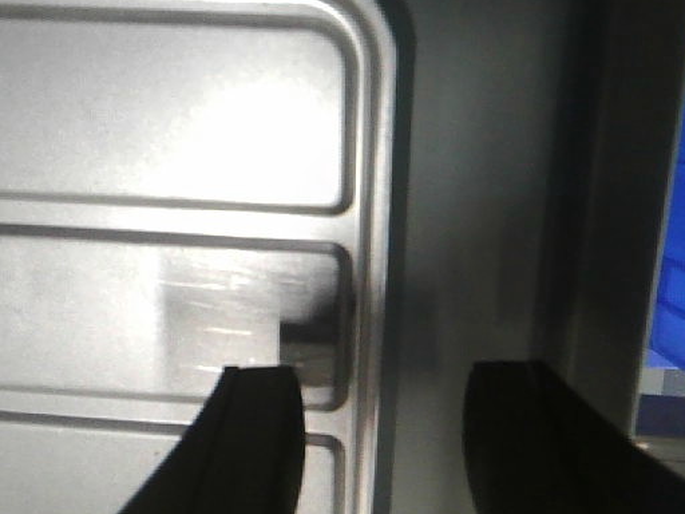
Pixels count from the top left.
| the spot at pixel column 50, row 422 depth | 6.5 in |
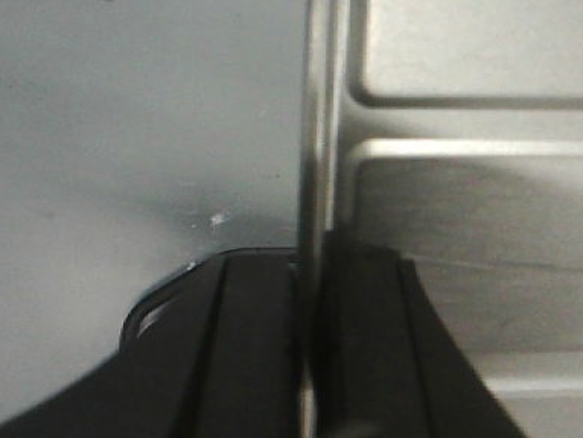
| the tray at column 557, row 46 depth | 5.1 in |
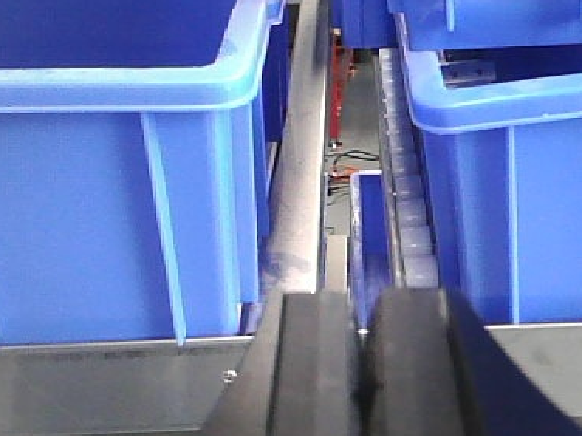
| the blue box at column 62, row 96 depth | 13.2 in |
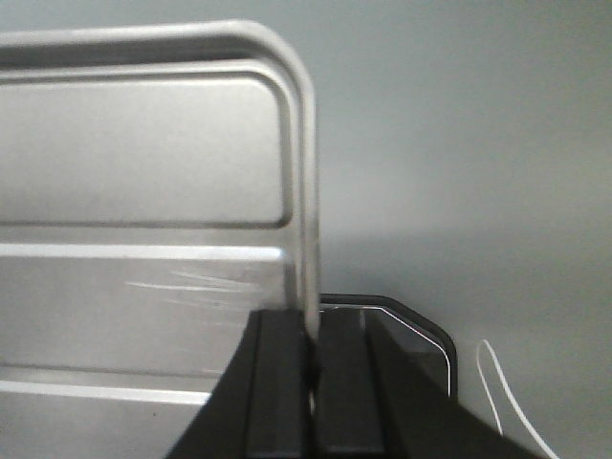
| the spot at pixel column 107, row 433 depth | 5.7 in |
